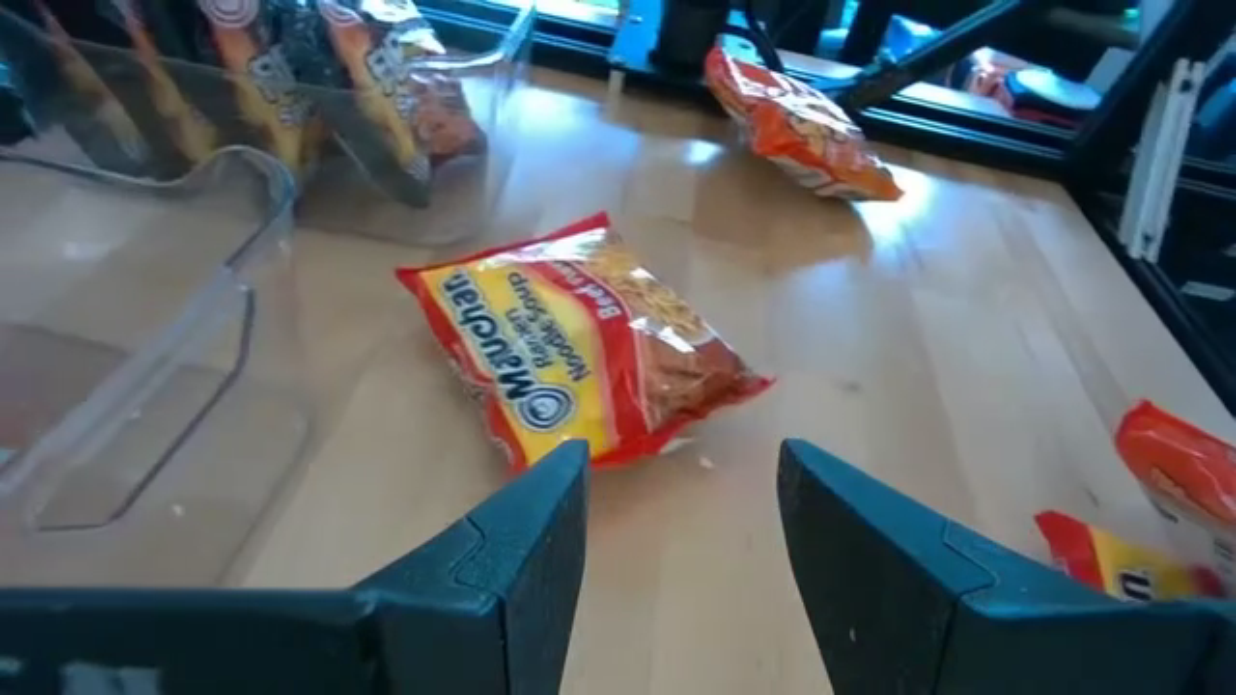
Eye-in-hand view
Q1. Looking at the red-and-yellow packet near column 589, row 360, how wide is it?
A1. ~10.0 centimeters.

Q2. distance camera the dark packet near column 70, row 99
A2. ~30.9 centimeters.

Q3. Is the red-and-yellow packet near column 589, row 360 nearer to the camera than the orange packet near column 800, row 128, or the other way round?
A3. The red-and-yellow packet.

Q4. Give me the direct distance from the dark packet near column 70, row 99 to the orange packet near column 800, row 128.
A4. ~40.3 centimeters.

